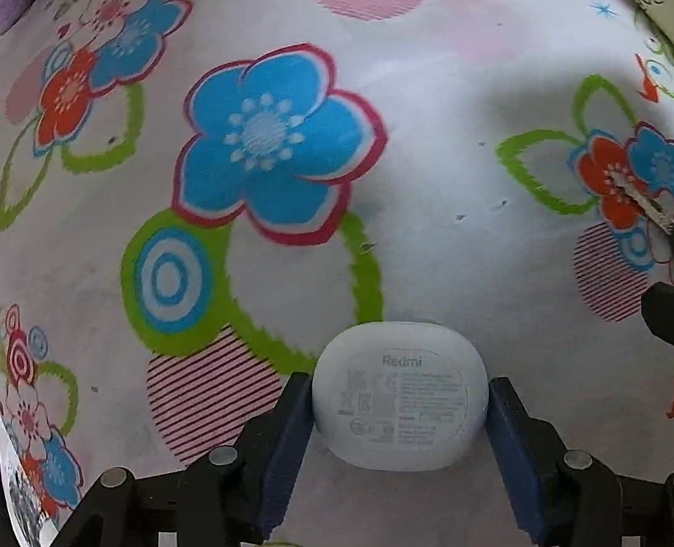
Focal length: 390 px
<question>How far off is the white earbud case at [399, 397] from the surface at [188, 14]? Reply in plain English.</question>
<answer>It comes to 21.2 centimeters.</answer>
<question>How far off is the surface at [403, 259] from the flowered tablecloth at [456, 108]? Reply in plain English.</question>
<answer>It comes to 6.4 centimeters.</answer>
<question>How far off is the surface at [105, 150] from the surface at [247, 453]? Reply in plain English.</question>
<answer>It comes to 15.7 centimeters.</answer>
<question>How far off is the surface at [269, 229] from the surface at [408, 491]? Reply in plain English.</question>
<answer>It comes to 10.5 centimeters.</answer>
